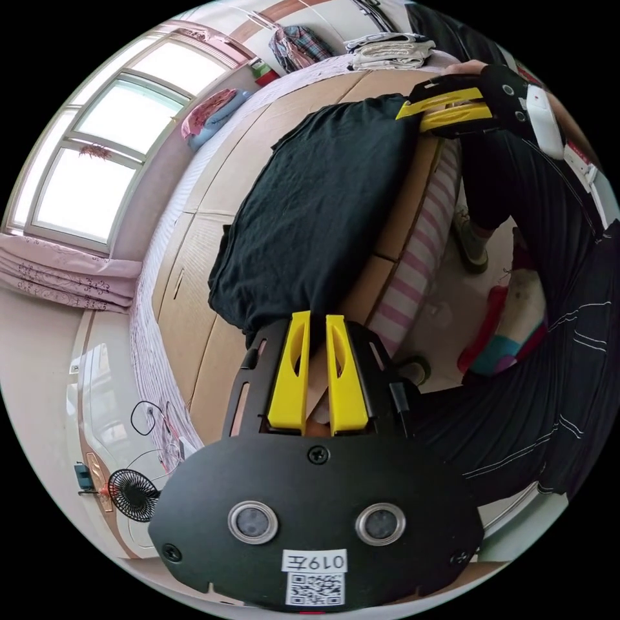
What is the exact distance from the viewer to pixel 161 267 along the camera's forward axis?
1.570 meters

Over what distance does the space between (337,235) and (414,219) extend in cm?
20.7

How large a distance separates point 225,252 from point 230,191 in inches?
19.47

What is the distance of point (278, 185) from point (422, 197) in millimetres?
561

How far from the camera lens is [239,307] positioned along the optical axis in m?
0.631

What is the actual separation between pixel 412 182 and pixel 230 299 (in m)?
0.737

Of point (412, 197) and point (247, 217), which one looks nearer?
point (412, 197)

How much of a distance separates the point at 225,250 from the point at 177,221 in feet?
4.903

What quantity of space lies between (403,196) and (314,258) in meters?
0.307

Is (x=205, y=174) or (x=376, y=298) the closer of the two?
(x=376, y=298)

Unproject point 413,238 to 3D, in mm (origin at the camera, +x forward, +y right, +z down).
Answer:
(385, 249, -194)

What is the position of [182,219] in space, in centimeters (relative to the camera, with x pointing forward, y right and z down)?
(141.8, -133.6, -100.3)

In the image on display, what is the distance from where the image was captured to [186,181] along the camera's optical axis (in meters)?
1.975

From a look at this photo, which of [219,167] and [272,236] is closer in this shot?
[272,236]

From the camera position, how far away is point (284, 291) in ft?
1.759

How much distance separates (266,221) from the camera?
0.641m

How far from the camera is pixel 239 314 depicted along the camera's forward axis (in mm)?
629

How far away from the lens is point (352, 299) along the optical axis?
450 mm

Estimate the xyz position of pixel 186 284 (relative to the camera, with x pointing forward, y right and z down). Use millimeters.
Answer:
(1028, -835, -218)

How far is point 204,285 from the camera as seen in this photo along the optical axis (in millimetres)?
877

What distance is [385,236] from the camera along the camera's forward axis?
42.1cm

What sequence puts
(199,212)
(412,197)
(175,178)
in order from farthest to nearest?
(175,178), (199,212), (412,197)

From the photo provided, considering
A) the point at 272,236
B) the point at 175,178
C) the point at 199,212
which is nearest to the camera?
the point at 272,236
